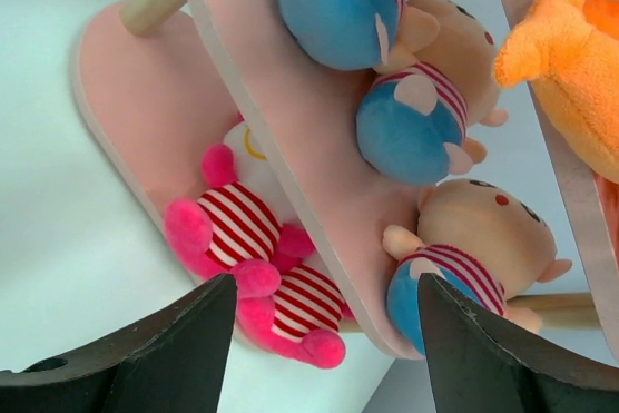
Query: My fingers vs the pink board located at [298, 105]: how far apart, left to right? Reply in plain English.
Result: That's 2.2 centimetres to the left.
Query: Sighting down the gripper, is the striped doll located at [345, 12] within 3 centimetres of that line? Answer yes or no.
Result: Yes
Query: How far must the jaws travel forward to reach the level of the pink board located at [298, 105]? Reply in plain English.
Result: Roughly 17.2 centimetres.
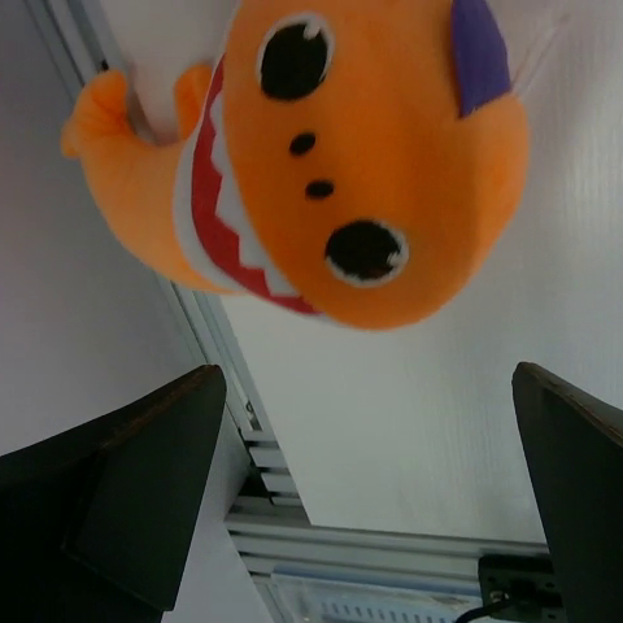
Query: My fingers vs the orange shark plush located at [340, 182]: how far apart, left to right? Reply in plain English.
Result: That's 0.7 centimetres to the left.
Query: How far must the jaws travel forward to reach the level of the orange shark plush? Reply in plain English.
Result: Roughly 3.2 centimetres.
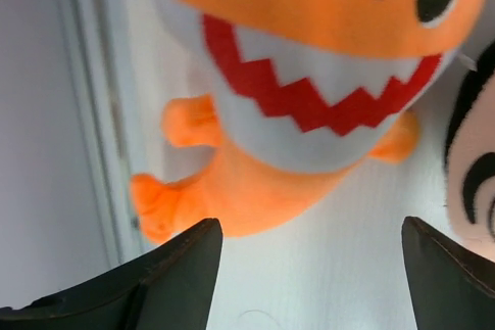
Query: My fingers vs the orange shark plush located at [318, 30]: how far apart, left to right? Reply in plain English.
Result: That's 0.2 centimetres to the right.
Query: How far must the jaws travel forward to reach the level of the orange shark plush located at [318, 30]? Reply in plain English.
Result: Roughly 1.8 centimetres.
